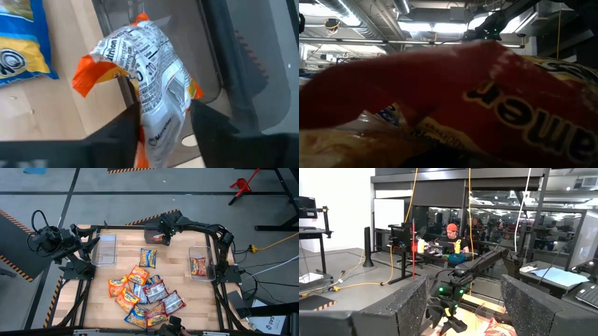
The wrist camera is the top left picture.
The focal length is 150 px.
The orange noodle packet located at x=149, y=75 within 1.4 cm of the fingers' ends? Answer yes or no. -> No.
